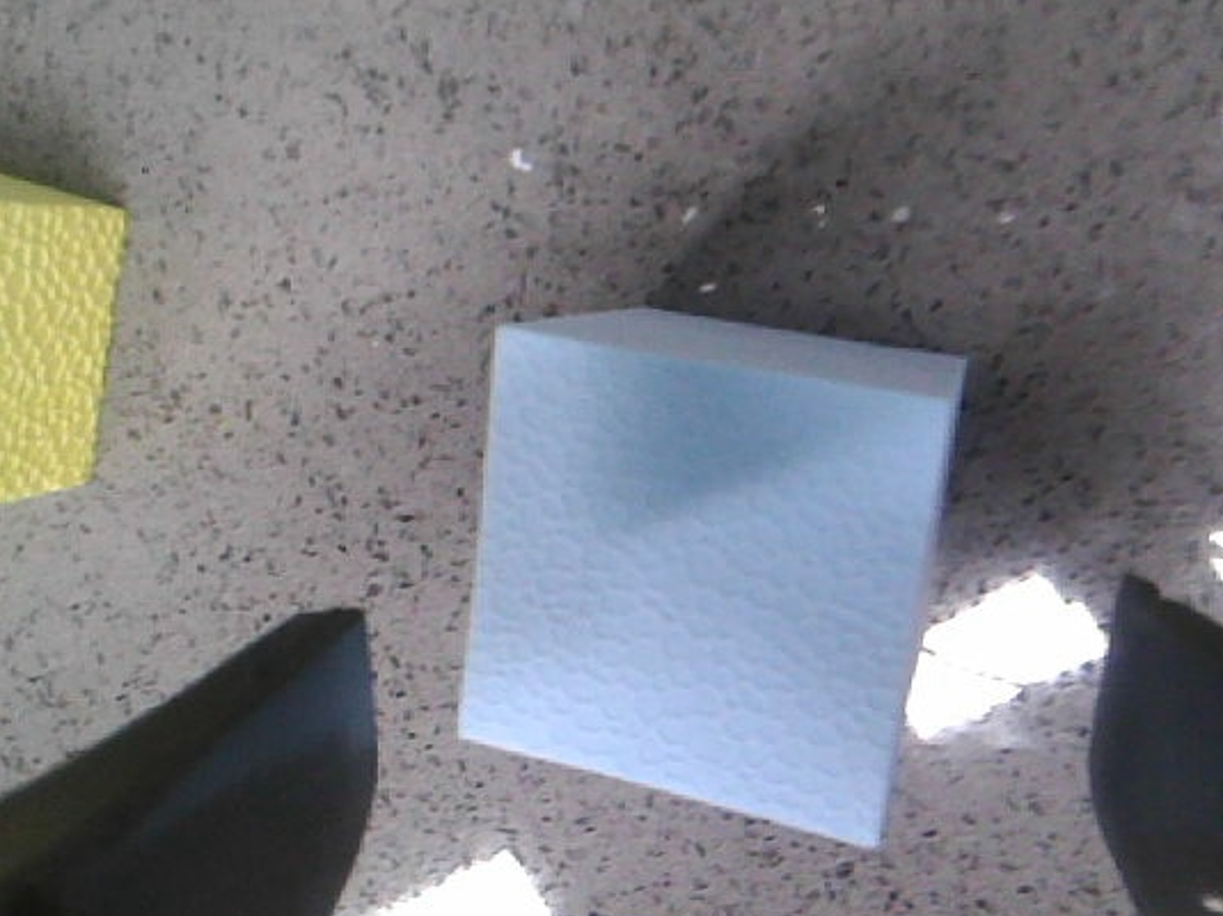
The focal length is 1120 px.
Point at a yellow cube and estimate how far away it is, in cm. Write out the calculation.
Position in the image: (44, 333)
Opposite edges: (60, 191), (60, 488)
Span in the image = 488 - 191 = 297 px
Real span: about 6.1 cm
Distance from the camera = focal length * real span / span in the image = 1120 * 6.1 / 297 = 23.0 cm
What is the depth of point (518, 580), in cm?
15.1
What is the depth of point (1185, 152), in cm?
18.1
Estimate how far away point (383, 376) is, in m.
0.221
